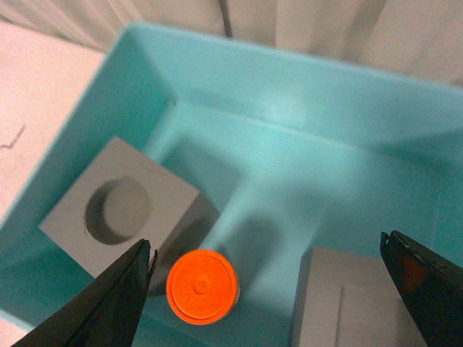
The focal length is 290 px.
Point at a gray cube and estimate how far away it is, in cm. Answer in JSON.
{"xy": [126, 199], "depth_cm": 22.5}
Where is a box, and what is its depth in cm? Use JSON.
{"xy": [311, 151], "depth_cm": 29.6}
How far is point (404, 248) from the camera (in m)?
0.09
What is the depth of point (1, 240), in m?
0.20
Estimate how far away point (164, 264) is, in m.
0.22
